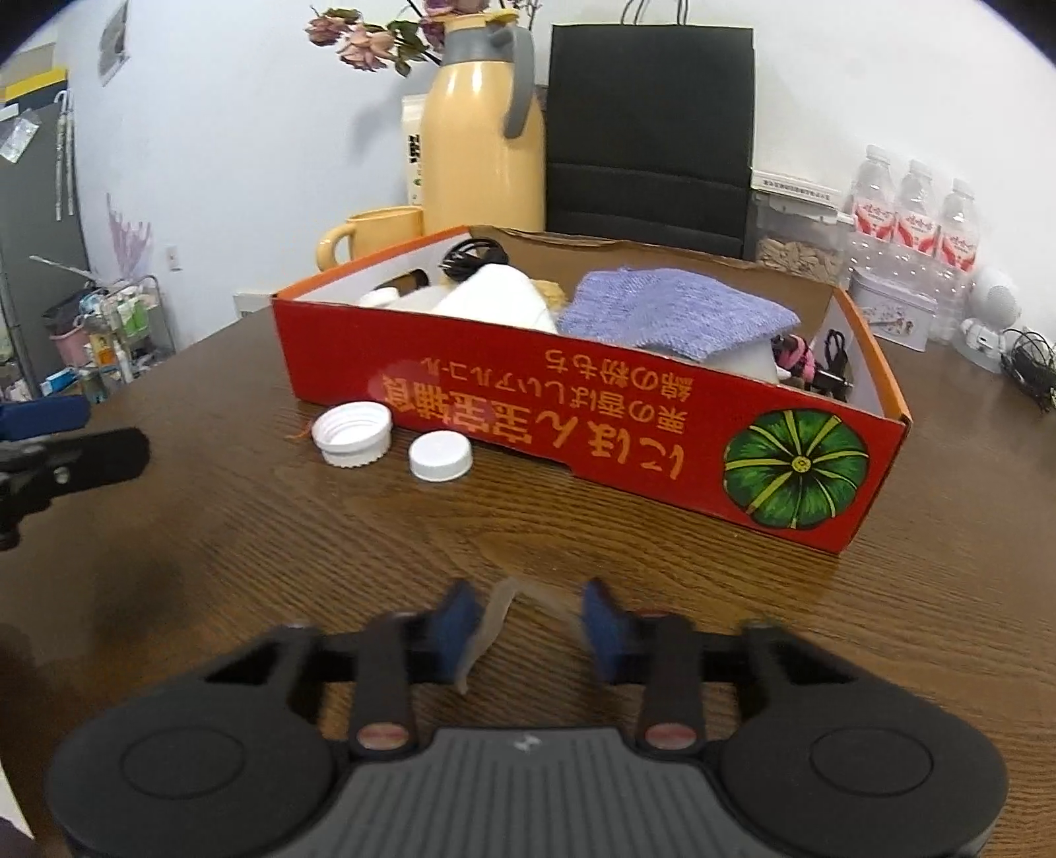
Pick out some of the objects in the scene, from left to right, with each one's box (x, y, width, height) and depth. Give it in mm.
red cardboard box: [273, 228, 638, 324], 172 mm
white plastic bottle cap: [312, 401, 80, 66], 231 mm
yellow mug: [316, 205, 108, 66], 486 mm
white plastic bottle cap: [357, 286, 43, 22], 291 mm
white plastic bottle cap: [409, 430, 64, 52], 227 mm
yellow thermos jug: [420, 9, 125, 225], 407 mm
black coiled cable: [440, 238, 70, 45], 295 mm
black paper bag: [546, 24, 208, 233], 447 mm
blue cloth: [557, 269, 243, 93], 188 mm
clear plastic container: [746, 190, 107, 95], 435 mm
clear plastic bottle: [849, 145, 47, 96], 413 mm

